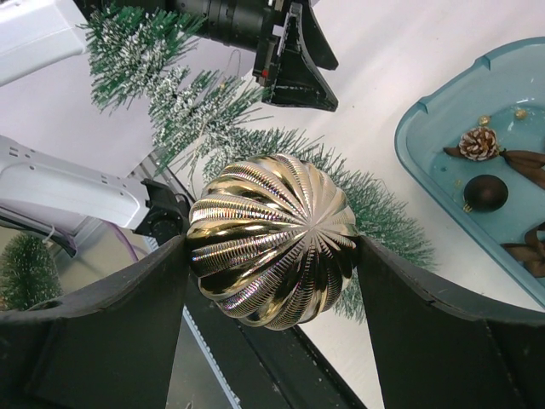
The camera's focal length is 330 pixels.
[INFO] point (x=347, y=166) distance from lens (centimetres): 55.3
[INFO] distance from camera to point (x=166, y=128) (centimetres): 18.9
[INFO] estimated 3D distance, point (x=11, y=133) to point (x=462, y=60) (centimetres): 82.5
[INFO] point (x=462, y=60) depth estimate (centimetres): 54.6
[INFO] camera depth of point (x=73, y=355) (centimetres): 6.3
